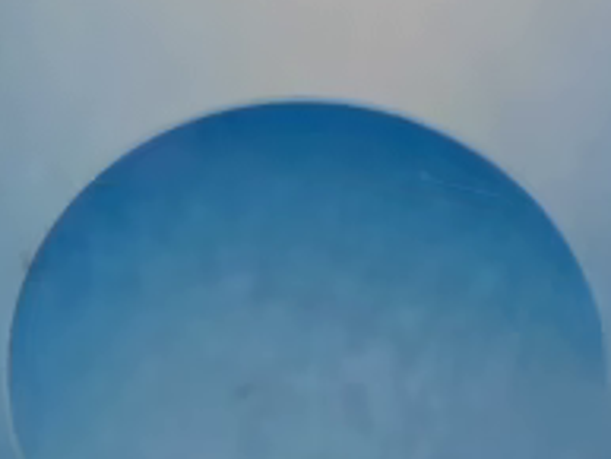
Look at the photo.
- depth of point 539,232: 7.7 cm
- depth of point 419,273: 7.8 cm
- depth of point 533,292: 7.8 cm
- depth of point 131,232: 7.7 cm
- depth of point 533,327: 7.8 cm
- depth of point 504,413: 8.0 cm
